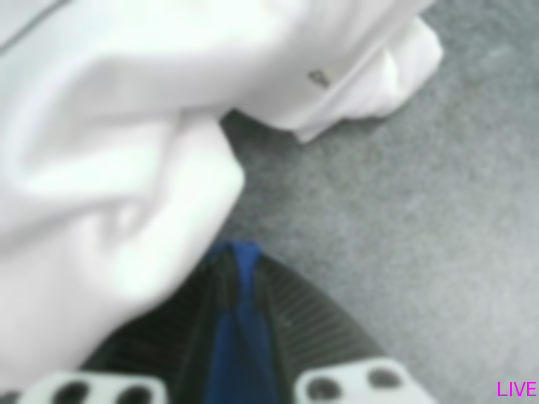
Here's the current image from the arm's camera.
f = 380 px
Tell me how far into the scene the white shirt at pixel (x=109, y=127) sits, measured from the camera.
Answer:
About 0.075m.
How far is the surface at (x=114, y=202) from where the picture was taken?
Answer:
About 0.076m.
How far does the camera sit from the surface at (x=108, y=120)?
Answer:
About 0.074m.
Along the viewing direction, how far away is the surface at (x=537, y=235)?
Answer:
About 0.156m.
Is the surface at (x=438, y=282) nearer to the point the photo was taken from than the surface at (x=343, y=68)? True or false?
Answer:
False.
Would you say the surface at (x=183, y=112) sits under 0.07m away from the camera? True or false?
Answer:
False.
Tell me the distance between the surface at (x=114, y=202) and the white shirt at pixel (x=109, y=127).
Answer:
About 0.015m.
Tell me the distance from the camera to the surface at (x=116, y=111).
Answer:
About 0.074m.
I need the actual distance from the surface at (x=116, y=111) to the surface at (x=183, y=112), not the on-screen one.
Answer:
About 0.019m.
